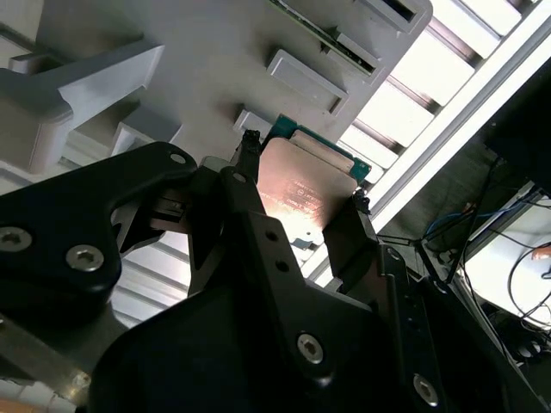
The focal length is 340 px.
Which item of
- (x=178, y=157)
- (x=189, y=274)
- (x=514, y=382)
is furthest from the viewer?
(x=189, y=274)

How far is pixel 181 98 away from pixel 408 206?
3.965 feet

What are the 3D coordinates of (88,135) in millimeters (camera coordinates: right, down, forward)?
(-147, -55, 268)

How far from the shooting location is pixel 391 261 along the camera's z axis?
4.38 inches

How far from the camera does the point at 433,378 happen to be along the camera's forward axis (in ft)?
0.230

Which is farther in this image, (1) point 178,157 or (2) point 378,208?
(2) point 378,208

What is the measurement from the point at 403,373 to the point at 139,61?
0.704 feet

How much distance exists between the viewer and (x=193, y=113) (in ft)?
0.834

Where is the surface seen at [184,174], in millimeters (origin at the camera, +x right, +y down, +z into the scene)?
(-27, -9, 104)

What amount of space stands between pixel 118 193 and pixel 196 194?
29mm

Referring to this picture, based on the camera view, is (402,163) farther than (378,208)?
No

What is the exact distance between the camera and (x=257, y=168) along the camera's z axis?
0.123 meters

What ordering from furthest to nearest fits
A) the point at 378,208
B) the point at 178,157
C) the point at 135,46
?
the point at 378,208, the point at 135,46, the point at 178,157

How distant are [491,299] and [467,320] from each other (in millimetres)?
1554

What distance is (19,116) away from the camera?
114mm

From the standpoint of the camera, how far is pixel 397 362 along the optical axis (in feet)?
0.230

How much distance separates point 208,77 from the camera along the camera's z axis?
24.0 centimetres

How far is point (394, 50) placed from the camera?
0.743 ft

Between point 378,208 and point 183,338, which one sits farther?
point 378,208

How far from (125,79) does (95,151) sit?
10.5cm

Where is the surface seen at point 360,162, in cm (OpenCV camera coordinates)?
(3.5, -1.7, 13.9)

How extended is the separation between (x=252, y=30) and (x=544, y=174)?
1.001 m

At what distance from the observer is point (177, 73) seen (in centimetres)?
23.9
